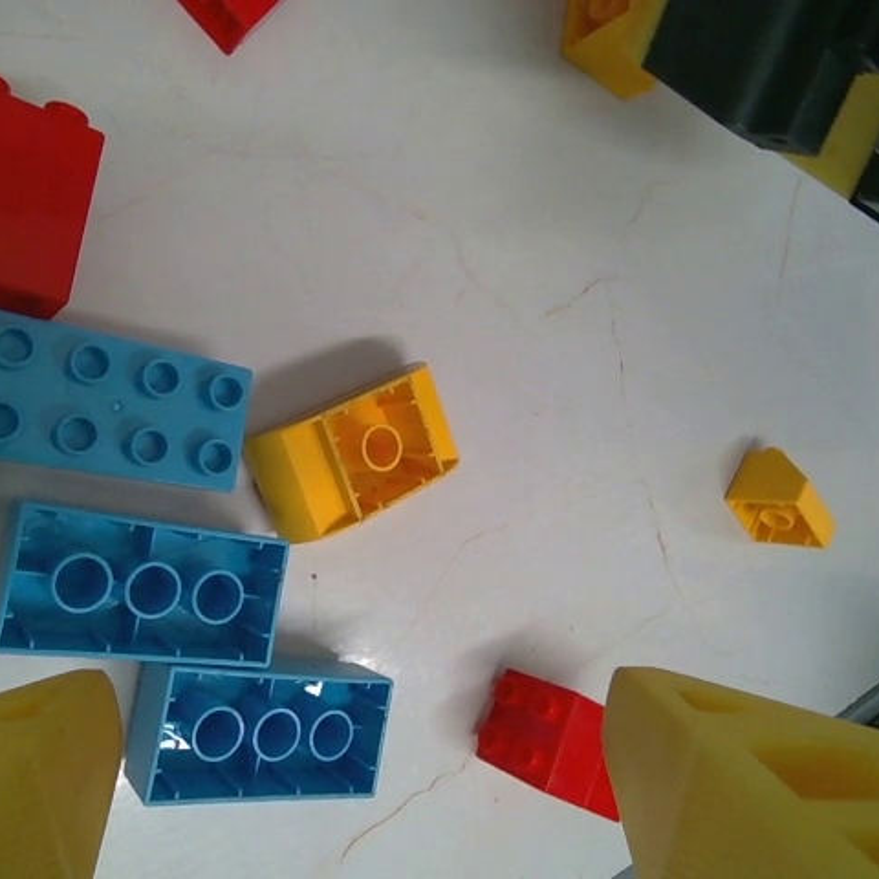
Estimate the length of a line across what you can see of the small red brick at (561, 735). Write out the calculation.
Real size ≈ 3.1 cm
Endpoints: (540, 790), (578, 693)
Size in pixels = √((578 − 540)² + (790 − 693)²) = 104 px
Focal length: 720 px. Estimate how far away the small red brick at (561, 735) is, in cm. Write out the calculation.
Depth = focal length × real size ÷ size in pixels = 720 × 3.1 ÷ 104 = 21.5 cm
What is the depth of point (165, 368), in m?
0.17
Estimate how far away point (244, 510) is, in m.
0.20
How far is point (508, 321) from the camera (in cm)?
25.3
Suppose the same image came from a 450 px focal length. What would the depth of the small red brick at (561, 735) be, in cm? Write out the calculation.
Depth = focal length × real size ÷ size in pixels = 450 × 3.1 ÷ 104 = 13.4 cm
